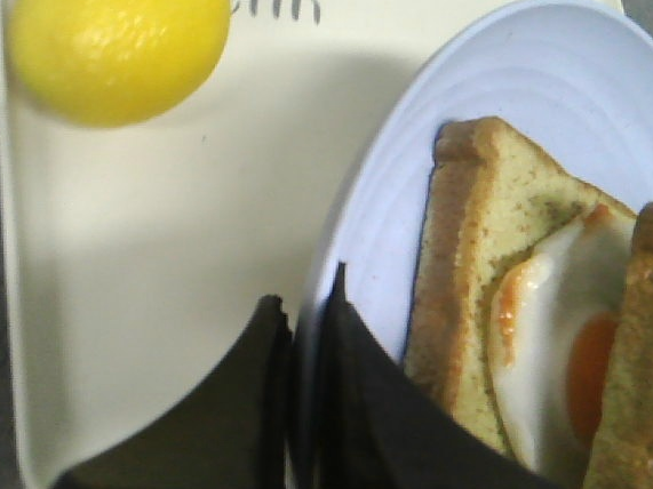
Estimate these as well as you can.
Query: Distance of the spot at 47,409 from the lens?
Result: 0.176 m
Query: i need the depth for the spot at 37,471
Result: 0.173 m
Query: nearer the camera? the spot at 26,263 or the spot at 246,272
Result: the spot at 26,263
Query: What's the distance to the spot at 66,137 from the camera position?
Result: 0.197 m
Query: what depth is the spot at 78,333 at
Result: 0.188 m
Query: How far apart, point to point, are the spot at 148,403 and the spot at 246,272?
Result: 0.060 m
Query: Can you measure the spot at 47,409 to the spot at 26,263?
Result: 0.046 m
Query: What is the depth value of the spot at 148,403?
Result: 0.196 m
